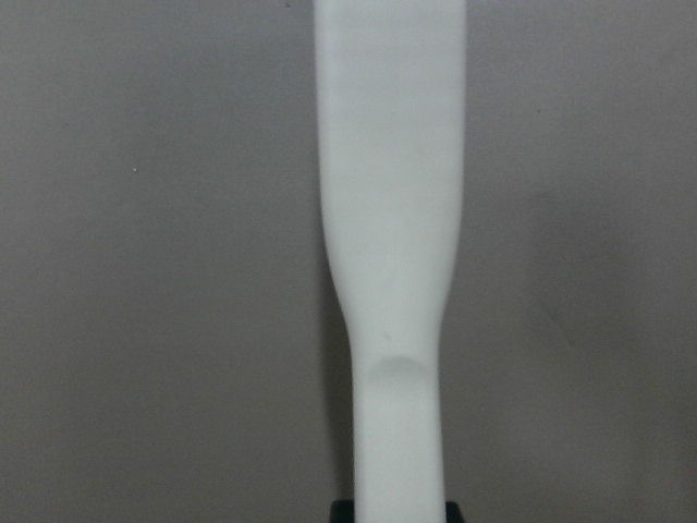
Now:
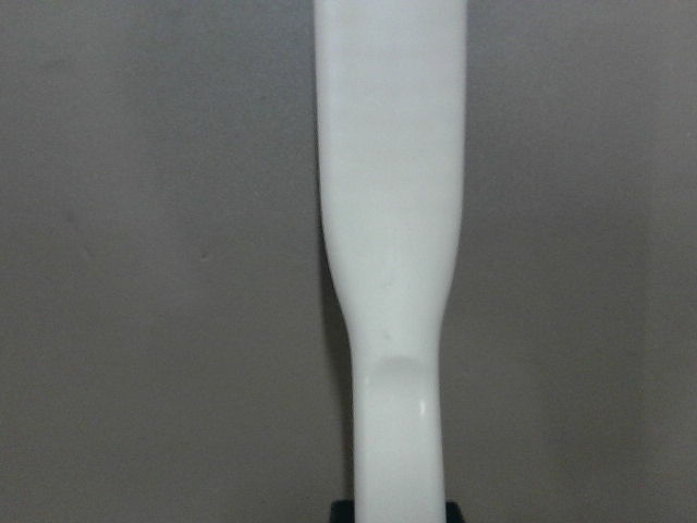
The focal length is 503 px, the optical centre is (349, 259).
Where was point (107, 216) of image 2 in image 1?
[582, 313]
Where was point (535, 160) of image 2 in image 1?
out of view
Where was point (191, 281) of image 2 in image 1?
[653, 363]
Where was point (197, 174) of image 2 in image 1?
[656, 277]
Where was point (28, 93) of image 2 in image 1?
[517, 220]
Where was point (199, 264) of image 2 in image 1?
[660, 349]
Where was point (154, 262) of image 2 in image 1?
[622, 349]
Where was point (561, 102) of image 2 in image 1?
out of view
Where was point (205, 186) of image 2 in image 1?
[662, 286]
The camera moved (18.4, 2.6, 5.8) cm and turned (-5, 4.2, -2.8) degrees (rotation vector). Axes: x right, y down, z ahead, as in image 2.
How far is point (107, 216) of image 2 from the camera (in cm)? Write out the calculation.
Match in image 1: (582, 313)
Lens distortion: small
Without the rotation = (582, 313) rotated by (5, -4.2, 2.8) degrees = (536, 278)
Disparity in x = 536 - 107 = 429 px
Pixels from centre = 536 - 349 = 187 px
Depth = (focal length × move right - pixels from centre × move ahead) / disparity = (503 × 18.4 - 187 × 5.8) / 429 = (9255.2 - 1084.6) / 429 = 8170.6 / 429 = 19.0 cm
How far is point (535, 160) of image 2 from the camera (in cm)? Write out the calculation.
Match in image 1: out of view, so can't triangulate
Depth ≈ 19.0 cm
